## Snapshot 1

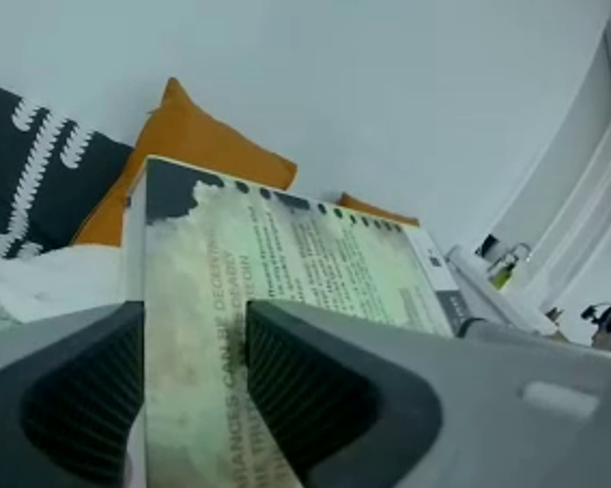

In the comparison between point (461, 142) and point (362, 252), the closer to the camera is point (362, 252).
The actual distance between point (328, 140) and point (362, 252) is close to 75.9 centimeters.
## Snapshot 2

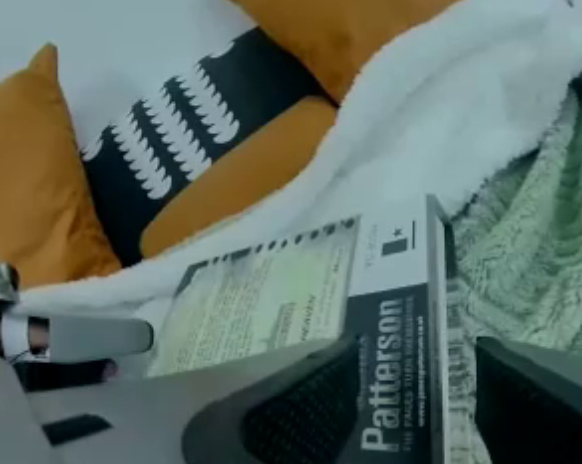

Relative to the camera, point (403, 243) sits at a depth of 12.7 centimeters.
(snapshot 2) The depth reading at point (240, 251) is 25.6 centimeters.
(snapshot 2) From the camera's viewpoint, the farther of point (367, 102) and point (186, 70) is point (186, 70).
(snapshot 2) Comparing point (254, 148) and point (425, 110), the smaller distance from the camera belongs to point (425, 110).
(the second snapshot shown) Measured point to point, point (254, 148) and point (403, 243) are 32.4 centimeters apart.
